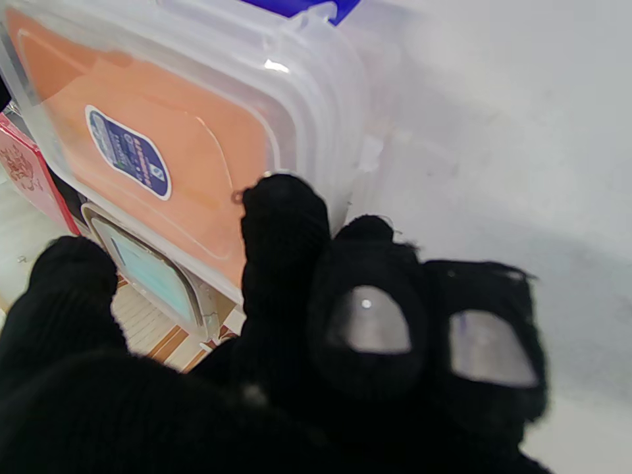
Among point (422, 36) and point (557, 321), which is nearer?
point (422, 36)

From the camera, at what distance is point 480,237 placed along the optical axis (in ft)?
0.59

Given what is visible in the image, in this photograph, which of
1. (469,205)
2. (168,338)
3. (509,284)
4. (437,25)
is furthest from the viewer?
(168,338)

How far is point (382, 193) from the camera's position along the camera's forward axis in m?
0.19

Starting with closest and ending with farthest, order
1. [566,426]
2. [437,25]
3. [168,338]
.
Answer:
1. [437,25]
2. [566,426]
3. [168,338]

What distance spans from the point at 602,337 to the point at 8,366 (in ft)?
0.73

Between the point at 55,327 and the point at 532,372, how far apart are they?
88mm

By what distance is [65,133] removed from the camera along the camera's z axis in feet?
0.55

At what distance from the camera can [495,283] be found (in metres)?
0.07

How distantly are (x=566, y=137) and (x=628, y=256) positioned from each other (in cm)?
5.5

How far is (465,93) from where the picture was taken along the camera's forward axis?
0.15m

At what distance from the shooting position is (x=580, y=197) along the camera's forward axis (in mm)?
149

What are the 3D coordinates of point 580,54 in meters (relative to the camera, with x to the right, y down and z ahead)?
(0.085, -0.059, 0.123)

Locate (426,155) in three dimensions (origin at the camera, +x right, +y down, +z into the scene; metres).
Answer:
(0.050, -0.037, 0.170)

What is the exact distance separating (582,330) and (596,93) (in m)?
0.11

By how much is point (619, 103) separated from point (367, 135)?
0.300ft

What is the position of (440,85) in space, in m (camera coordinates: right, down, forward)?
(0.050, -0.061, 0.149)

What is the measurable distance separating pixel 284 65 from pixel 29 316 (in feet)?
0.29

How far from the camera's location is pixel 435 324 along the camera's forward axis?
0.07 m

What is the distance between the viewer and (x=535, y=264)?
0.17m

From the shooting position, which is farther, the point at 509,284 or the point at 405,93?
the point at 405,93

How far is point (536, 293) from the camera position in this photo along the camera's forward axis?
0.18 metres
